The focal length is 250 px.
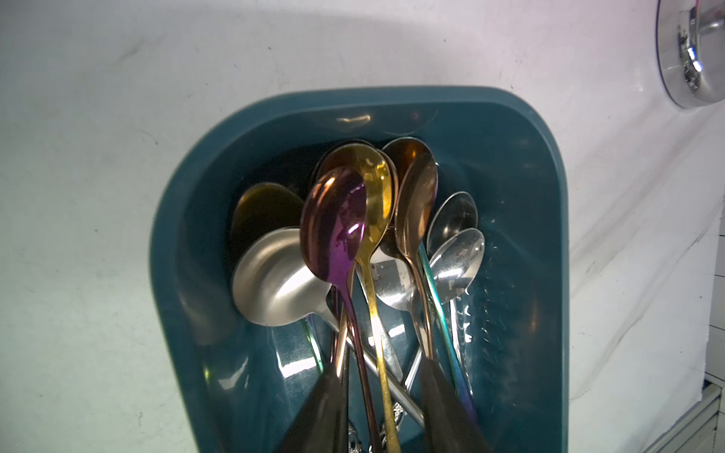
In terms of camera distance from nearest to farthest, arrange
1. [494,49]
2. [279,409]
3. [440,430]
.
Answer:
1. [440,430]
2. [279,409]
3. [494,49]

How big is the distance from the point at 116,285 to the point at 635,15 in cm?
39.0

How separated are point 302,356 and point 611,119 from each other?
0.299 m

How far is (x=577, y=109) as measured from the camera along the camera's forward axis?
201 mm

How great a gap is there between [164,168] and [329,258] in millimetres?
82

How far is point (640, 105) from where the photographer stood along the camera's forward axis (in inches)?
9.02

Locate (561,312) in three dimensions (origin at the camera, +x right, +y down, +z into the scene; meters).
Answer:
(0.092, 0.039, 0.126)

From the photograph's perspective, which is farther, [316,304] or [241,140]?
[316,304]

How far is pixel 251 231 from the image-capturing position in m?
0.114

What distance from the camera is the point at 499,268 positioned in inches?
6.26

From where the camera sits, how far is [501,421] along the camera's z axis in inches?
6.88

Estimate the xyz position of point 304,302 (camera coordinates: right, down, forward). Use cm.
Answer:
(-3.3, 3.4, 12.1)

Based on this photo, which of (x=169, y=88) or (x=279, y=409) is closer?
(x=169, y=88)

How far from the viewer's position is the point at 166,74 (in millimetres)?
107

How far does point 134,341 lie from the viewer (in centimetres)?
11.6

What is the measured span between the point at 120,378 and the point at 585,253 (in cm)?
33.1

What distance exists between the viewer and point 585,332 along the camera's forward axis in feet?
0.819

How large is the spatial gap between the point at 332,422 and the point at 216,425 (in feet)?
0.146

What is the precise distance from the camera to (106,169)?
4.10 inches

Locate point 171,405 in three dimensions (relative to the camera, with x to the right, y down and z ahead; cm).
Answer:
(-10.0, 8.2, 12.5)

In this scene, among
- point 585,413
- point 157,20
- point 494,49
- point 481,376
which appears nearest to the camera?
point 157,20

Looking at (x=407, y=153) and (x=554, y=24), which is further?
(x=554, y=24)

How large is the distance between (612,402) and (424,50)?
400mm
